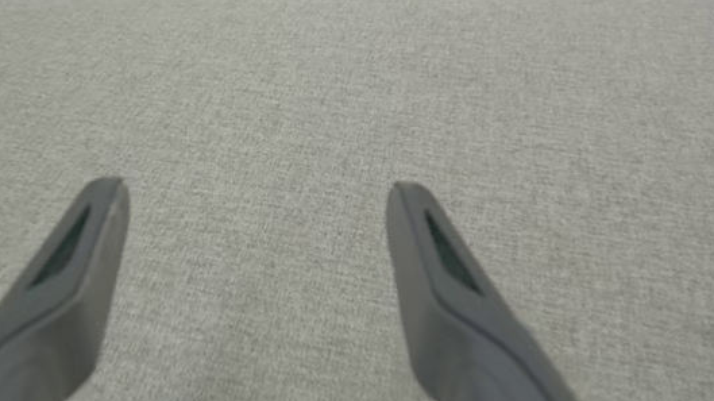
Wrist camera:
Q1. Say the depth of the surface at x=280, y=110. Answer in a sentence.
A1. It's 23.4 cm away.

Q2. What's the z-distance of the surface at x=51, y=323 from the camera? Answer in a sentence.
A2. It's roughly 7.6 cm from the lens.

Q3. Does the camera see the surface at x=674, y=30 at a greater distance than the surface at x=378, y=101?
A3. yes

